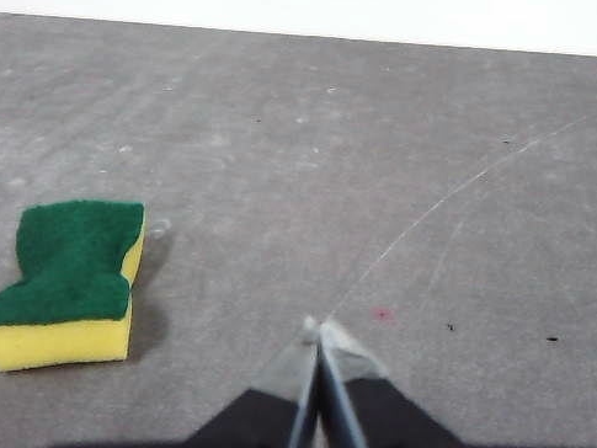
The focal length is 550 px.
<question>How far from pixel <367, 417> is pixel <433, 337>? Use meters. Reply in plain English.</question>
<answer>Approximately 0.218 meters.</answer>
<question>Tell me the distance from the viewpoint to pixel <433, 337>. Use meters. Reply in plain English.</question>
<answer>The camera is 0.293 meters from pixel <433, 337>.</answer>
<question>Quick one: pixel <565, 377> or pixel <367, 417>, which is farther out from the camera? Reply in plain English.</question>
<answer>Pixel <565, 377> is the farther one.</answer>
